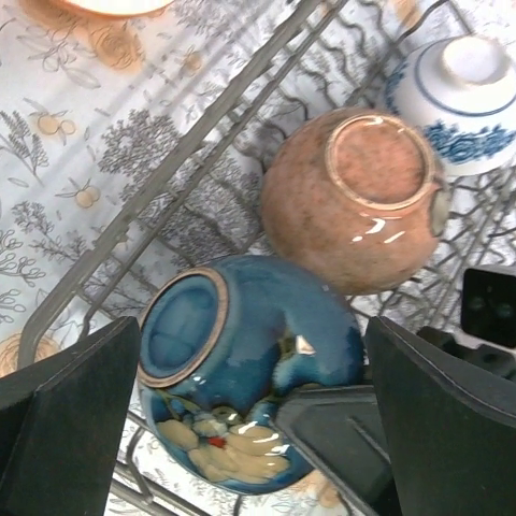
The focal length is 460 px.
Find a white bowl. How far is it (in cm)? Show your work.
Position in the image: (455, 90)
Edges: (415, 52), (515, 150)
Apparent span = √((515 − 415)² + (150 − 52)²) = 140 px
Physical span ≈ 10.5 cm
Depth = focal length × physical span / apparent span = 460 × 10.5 / 140 = 34.5 cm
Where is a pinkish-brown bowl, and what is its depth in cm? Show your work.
Position in the image: (356, 194)
Edges: (279, 150), (436, 246)
Apparent span = √((436 − 279)² + (246 − 150)²) = 184 px
Physical span ≈ 11.7 cm
Depth = focal length × physical span / apparent span = 460 × 11.7 / 184 = 29.2 cm
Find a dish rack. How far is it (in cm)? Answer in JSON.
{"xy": [512, 217], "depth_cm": 47.7}
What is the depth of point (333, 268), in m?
0.289
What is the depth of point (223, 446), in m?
0.194
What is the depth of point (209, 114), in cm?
31.6
